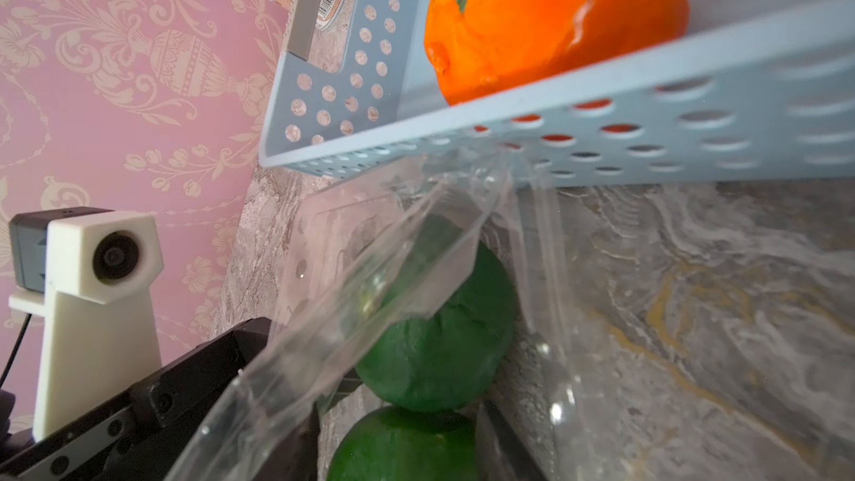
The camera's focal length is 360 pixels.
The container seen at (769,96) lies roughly 102 millimetres from the fingertips.
